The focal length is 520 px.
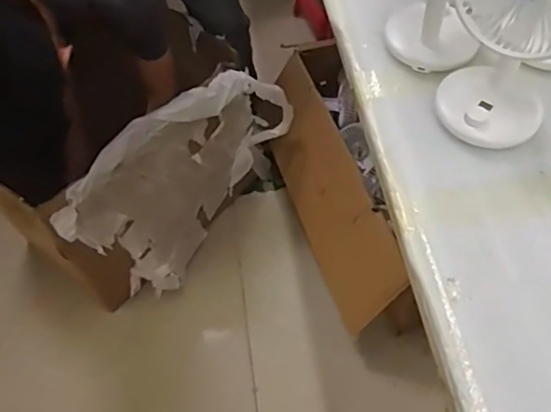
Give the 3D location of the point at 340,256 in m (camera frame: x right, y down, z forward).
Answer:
(0.145, 0.112, 1.156)

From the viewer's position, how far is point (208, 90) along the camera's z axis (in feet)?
3.557

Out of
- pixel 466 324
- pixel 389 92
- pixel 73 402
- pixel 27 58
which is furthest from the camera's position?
pixel 73 402

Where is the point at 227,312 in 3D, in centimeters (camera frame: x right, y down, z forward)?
(-11.1, 25.1, 125.5)

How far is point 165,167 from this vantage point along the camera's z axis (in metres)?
1.105

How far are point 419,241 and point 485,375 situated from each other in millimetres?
125

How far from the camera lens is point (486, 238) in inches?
18.30

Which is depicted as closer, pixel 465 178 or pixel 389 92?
pixel 465 178

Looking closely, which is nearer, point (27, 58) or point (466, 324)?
point (466, 324)

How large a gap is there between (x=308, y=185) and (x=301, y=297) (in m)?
0.272

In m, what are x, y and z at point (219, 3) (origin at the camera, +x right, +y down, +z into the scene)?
(-0.116, -0.427, 1.121)

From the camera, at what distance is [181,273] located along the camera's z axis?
50.65 inches

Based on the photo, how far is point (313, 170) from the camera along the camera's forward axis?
1256 millimetres

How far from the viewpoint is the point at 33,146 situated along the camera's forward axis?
93.9cm

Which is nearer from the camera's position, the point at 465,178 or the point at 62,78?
the point at 465,178

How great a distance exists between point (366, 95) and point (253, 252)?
0.848 meters

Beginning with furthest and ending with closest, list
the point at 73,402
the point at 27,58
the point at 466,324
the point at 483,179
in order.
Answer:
1. the point at 73,402
2. the point at 27,58
3. the point at 483,179
4. the point at 466,324

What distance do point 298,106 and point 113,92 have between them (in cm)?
45.5

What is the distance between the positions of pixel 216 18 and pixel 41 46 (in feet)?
1.321

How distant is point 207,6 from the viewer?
1.123m

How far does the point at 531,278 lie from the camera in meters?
0.446

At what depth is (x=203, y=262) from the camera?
52.81 inches

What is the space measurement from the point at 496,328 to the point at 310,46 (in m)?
1.087
